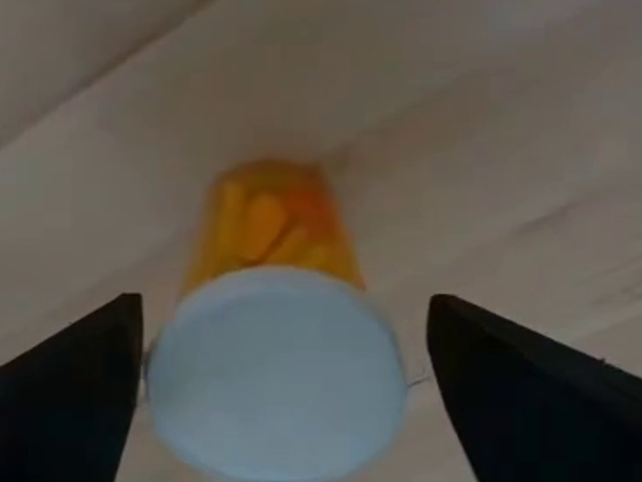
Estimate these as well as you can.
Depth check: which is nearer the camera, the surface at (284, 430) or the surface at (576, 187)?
It looks like the surface at (284, 430) is nearer.
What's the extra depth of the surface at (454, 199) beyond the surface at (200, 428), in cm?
Depth difference is 6.0 centimeters.
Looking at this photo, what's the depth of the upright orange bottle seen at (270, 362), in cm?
Its depth is about 9.4 centimeters.
